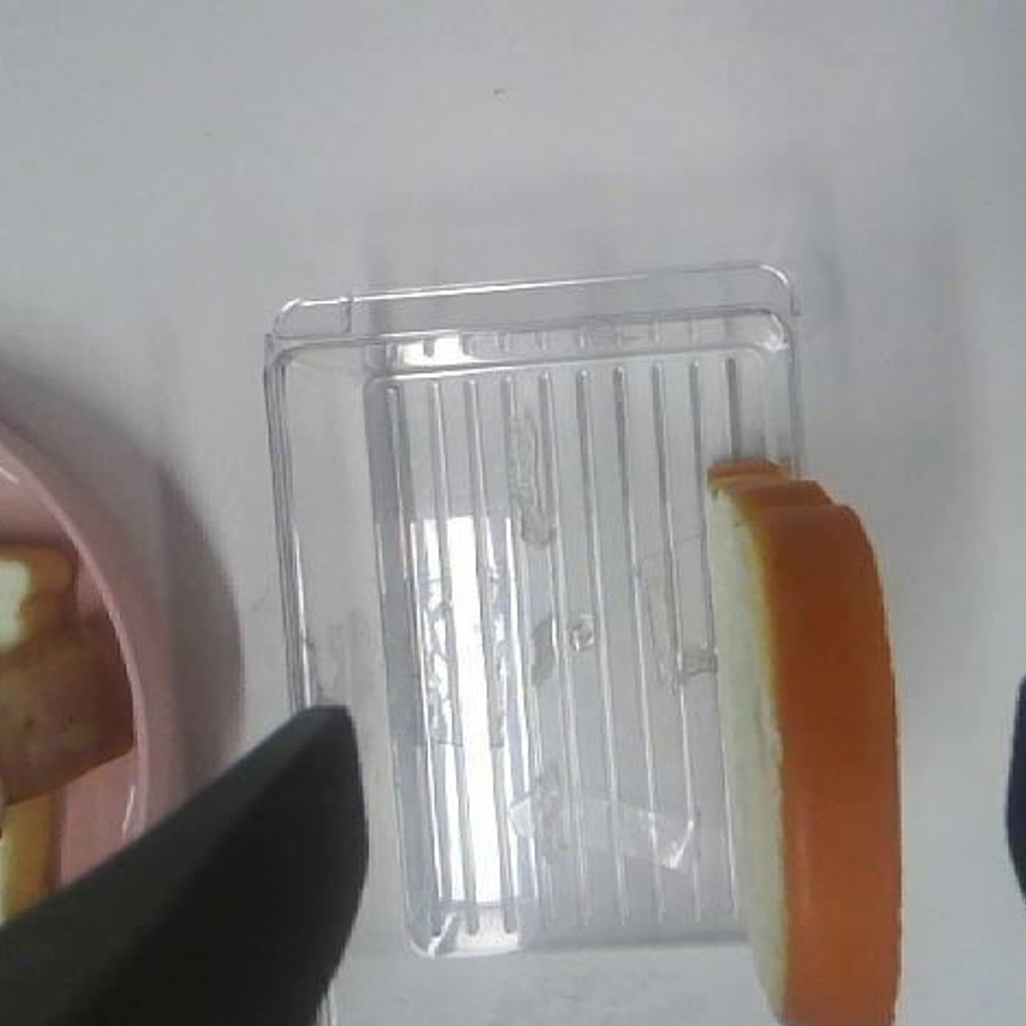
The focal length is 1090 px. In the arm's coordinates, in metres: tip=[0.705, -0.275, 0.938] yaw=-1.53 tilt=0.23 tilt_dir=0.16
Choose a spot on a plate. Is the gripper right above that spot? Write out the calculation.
Plate: pixel (22, 500)
Spot straight below the gripper: (669, 495)
Error right in the image ≈ -0.187 m
Error up in the image ≈ -0.003 m
Image right, in the arm's axes = (cos(yaw), sin(yaw)) = (cos(-1.53), sin(-1.53)) = (0.041, -0.999)
Image up, in the arm's axes = (-sin(yaw), cos(yaw)) = (0.999, 0.041)
Move = error right * image right + error up * image up = -0.187 * (0.041, -0.999) + (-0.003) * (0.999, 0.041) = (-0.011, 0.187) m
Target = tip + move = (0.705, -0.275) + (-0.011, 0.187) = (0.694, -0.088) m
Length of the move = sqrt((-0.011)^2 + 0.187^2) = 0.187 m
Lined up (within 0.02 m)? 0.187 >= 0.02, so no
